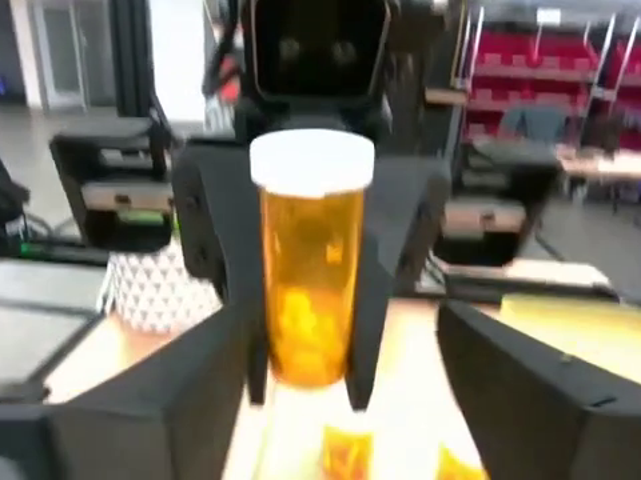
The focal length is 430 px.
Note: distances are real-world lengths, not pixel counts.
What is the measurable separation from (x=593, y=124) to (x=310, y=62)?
120.45 inches

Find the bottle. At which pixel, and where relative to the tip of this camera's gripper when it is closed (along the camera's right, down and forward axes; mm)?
(306, 267), offset (-9, -13, -14)

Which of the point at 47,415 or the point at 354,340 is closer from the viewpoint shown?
the point at 47,415

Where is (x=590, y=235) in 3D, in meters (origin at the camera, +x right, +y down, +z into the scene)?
(2.125, -0.036, 3.488)

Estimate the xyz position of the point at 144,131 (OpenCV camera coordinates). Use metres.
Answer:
(-0.063, -0.039, 0.151)

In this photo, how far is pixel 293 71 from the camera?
15.8 cm

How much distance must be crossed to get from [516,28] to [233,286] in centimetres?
449.9

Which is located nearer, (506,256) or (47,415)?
(47,415)

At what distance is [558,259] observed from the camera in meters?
2.960

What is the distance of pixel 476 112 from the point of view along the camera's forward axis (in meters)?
3.738

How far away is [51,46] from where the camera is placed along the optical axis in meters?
4.392

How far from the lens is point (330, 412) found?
32.8 centimetres

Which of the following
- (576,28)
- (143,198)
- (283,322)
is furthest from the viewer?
(576,28)

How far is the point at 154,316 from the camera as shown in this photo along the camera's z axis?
19.38 inches

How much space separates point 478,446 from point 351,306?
4.1 centimetres

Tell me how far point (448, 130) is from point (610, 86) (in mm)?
1428

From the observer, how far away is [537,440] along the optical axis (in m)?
0.070

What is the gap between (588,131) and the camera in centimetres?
270.3
